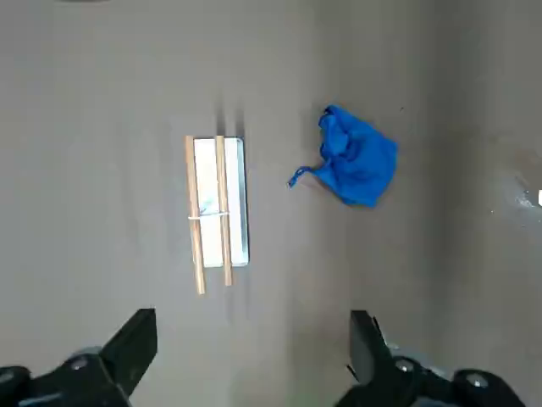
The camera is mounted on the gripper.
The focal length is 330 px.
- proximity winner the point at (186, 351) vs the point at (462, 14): point at (462, 14)
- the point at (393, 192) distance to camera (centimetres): 61.7
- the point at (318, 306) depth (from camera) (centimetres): 64.8
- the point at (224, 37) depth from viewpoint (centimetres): 57.4
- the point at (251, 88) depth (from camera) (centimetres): 58.8
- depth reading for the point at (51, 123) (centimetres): 59.5
